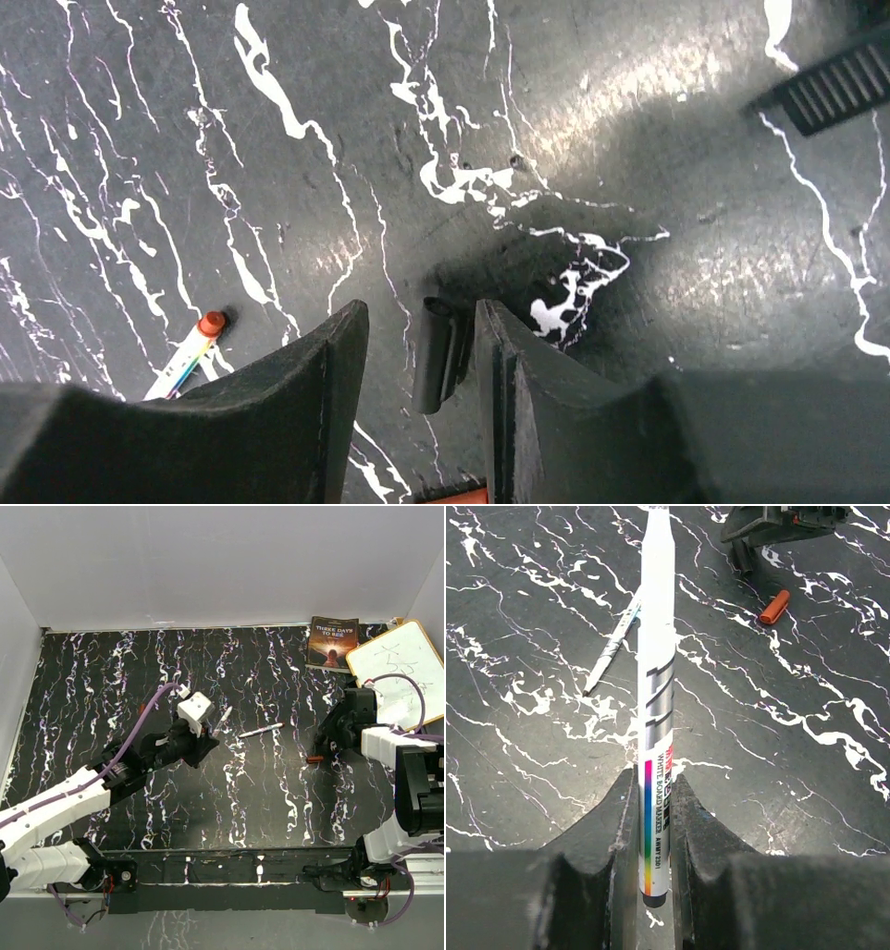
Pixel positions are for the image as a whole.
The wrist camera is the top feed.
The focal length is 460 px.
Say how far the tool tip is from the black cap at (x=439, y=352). 0.017 m
